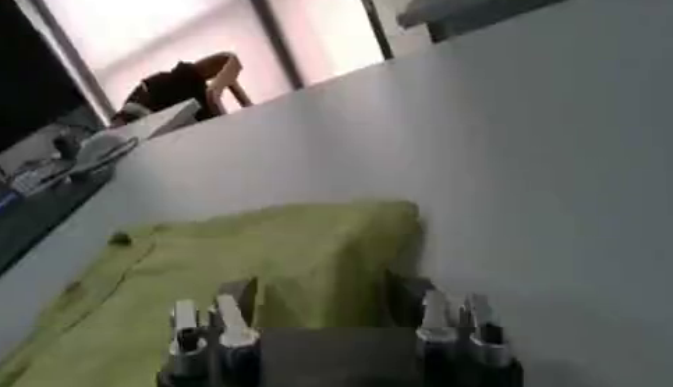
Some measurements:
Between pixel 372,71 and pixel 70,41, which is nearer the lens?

pixel 372,71

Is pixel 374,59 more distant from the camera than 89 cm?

yes

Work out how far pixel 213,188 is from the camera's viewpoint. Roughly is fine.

47 cm

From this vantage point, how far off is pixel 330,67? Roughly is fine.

191 cm

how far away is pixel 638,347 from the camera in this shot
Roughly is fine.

16 cm

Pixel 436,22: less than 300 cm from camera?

yes

